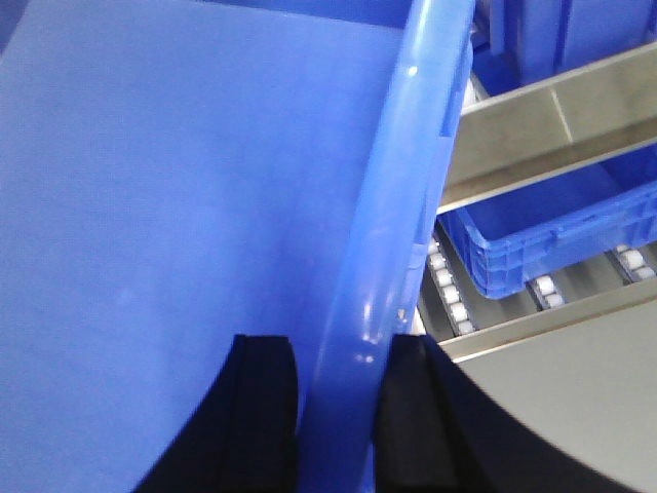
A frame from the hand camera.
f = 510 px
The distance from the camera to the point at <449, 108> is 13.2 centimetres.
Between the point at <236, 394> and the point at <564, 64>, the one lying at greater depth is the point at <564, 64>.
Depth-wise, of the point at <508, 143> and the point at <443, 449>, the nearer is the point at <443, 449>.
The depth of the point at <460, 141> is 36.9 centimetres.
